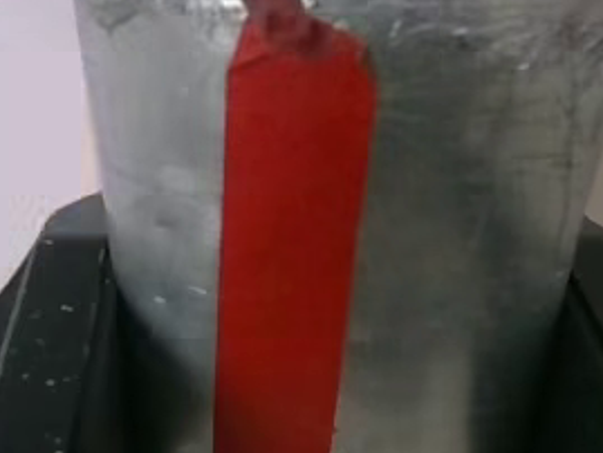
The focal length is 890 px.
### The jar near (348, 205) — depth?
59 mm.

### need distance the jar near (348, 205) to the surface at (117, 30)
20 mm.

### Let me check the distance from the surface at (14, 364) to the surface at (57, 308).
6 mm.

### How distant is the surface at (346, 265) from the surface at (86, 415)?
21 mm.

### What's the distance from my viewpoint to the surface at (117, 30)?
61 mm.

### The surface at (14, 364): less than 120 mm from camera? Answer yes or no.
Yes.

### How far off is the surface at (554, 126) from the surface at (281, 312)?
23 mm.

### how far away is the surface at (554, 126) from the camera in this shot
62 mm.

